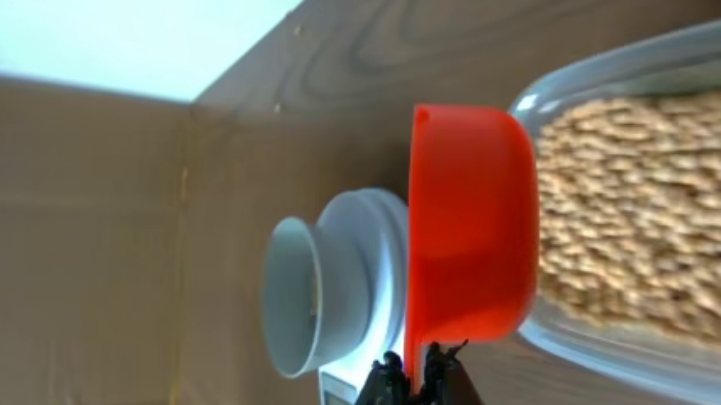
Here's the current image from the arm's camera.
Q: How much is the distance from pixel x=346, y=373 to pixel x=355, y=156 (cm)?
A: about 19.6 cm
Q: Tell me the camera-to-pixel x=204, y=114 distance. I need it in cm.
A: about 105.8 cm
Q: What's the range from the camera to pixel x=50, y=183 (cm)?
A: about 106.1 cm
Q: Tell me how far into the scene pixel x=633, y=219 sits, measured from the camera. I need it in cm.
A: about 20.7 cm
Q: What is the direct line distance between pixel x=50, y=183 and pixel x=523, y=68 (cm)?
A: about 99.1 cm
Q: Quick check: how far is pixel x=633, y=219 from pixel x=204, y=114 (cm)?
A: about 95.4 cm
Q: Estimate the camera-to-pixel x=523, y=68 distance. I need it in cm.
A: about 33.5 cm
